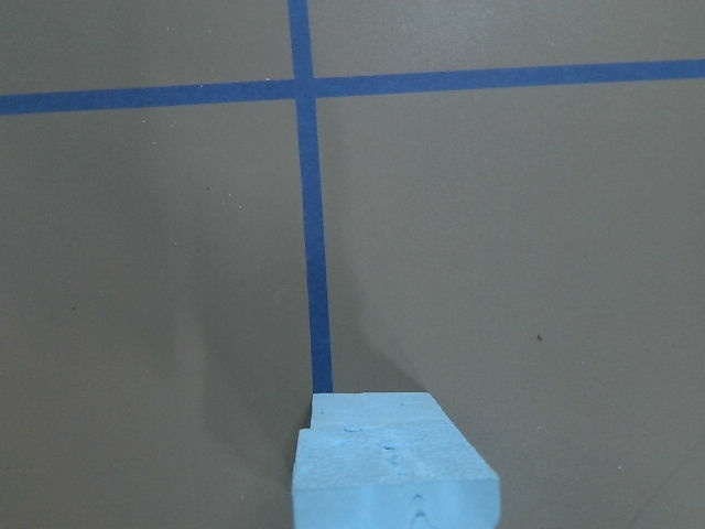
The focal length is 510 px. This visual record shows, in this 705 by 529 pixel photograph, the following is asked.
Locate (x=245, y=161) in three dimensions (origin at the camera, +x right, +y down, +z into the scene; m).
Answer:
(-0.054, -0.053, 0.258)

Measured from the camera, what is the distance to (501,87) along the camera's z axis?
26.5 cm

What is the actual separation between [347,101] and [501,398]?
17.1 cm

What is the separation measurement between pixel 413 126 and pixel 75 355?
0.673ft

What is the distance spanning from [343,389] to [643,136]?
205mm

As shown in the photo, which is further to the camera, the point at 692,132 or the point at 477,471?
the point at 692,132

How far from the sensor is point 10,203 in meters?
0.253

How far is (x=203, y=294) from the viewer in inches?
10.10

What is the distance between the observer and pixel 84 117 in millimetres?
255

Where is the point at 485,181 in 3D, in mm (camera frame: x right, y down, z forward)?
(68, -44, 264)

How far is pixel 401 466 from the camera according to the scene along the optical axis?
0.157m

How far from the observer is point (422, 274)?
0.859ft

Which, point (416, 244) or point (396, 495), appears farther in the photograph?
point (416, 244)

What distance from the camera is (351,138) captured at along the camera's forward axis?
0.261 m

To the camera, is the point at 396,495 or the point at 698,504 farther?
the point at 698,504

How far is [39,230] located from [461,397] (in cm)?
22.8

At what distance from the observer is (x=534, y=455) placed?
0.863 feet

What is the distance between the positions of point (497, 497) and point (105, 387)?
19.6 cm

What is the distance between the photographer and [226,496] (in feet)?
0.838

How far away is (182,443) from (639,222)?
26.0cm

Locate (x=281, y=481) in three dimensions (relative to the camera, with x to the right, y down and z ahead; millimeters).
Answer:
(-36, 108, 257)
